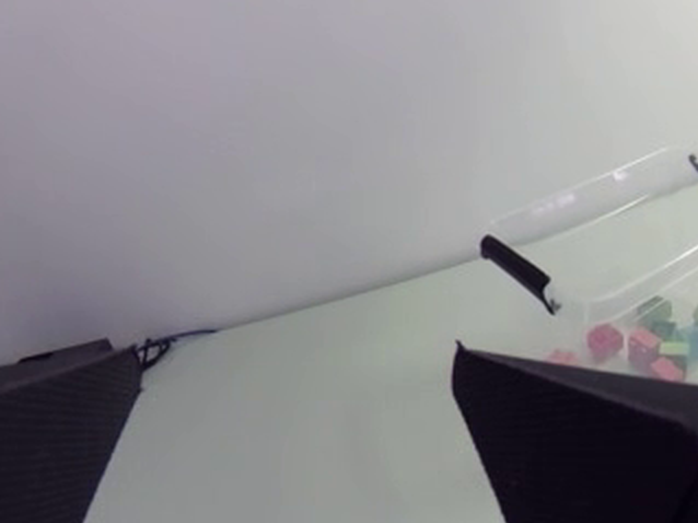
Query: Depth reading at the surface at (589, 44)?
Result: Somewhere near 666 mm.
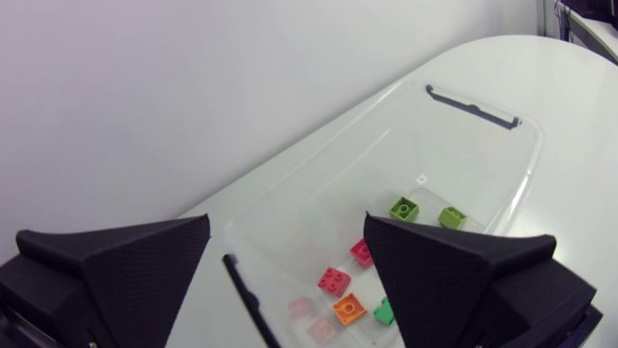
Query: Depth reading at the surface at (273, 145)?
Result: Somewhere near 573 mm.
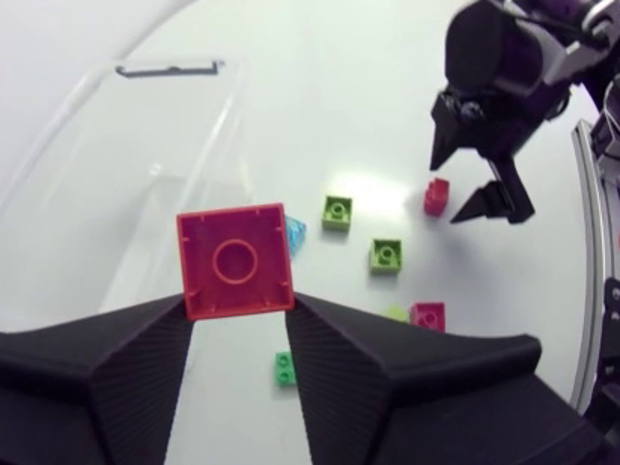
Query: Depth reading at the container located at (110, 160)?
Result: Somewhere near 327 mm.
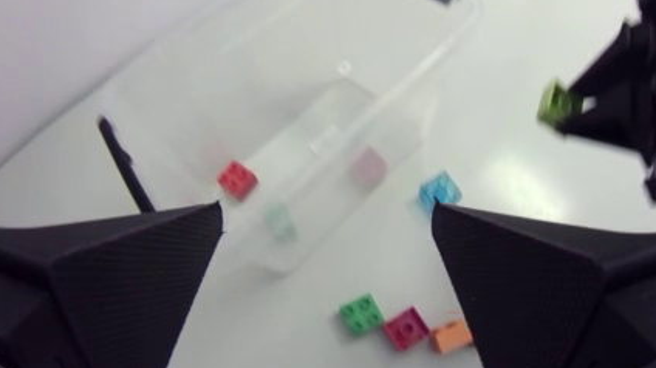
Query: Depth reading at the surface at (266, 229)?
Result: Somewhere near 183 mm.
